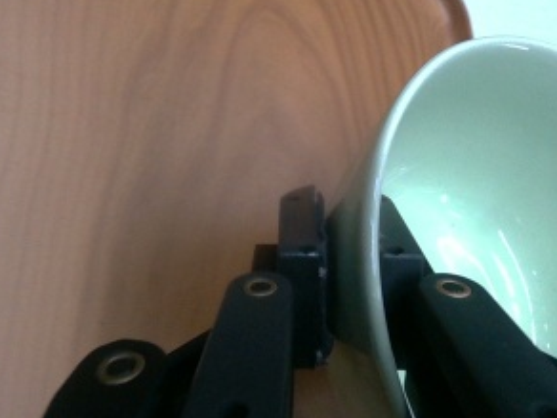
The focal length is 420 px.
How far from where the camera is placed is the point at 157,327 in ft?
0.44

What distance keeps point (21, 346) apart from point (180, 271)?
0.160ft

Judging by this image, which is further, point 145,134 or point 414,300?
point 145,134

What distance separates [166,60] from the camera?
0.16m

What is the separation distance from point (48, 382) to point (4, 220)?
4.8cm

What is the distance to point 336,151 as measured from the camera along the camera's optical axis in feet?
0.62

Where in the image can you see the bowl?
[506,212]

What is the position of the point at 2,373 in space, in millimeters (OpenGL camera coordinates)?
(-74, -44, -114)

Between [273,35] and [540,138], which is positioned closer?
[540,138]

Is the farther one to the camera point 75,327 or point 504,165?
point 504,165

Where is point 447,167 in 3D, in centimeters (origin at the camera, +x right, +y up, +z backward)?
(6.4, 1.6, -15.4)

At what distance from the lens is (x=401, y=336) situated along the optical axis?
0.07 m

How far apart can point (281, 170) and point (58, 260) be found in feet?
0.29

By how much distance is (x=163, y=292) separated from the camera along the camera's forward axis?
5.45 inches

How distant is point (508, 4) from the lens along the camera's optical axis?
321mm

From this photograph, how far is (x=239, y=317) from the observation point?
0.07 metres

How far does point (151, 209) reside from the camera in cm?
14.3

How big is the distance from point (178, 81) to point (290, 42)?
0.203 ft
